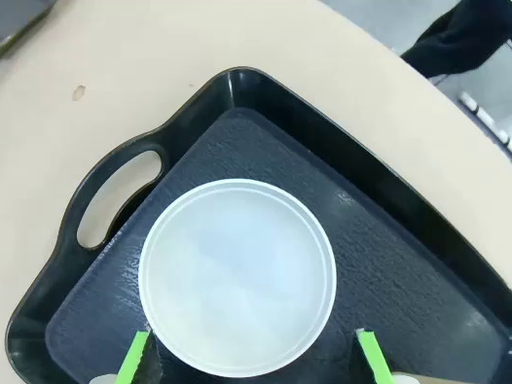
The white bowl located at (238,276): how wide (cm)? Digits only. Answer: 11.4
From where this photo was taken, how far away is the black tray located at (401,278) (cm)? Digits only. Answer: 26.8
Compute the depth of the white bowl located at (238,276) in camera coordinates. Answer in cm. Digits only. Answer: 24.2
